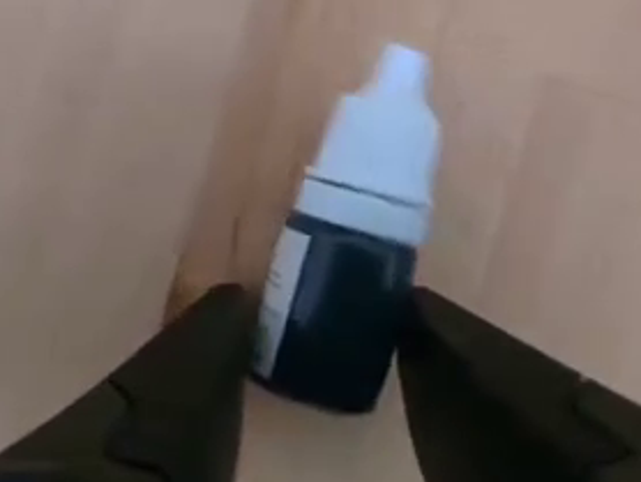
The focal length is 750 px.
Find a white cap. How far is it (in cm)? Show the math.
Pixel: (379, 146)
Endpoints: (339, 105), (440, 139)
Size in the image = √((440 - 339)² + (139 - 105)²) = 107 px
Actual size ≈ 1.4 cm
Distance from the camera = focal length · actual size / size in the image = 750 · 1.4 / 107 = 9.8 cm
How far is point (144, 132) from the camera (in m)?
0.10
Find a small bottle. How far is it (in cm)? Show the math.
Pixel: (333, 312)
Endpoints: (309, 401), (403, 47)
Size in the image = √((403 - 309)² + (401 - 47)²) = 366 px
Actual size ≈ 4.8 cm
Distance from the camera = focal length · actual size / size in the image = 750 · 4.8 / 366 = 9.8 cm
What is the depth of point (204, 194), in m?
0.10
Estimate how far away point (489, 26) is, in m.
0.11
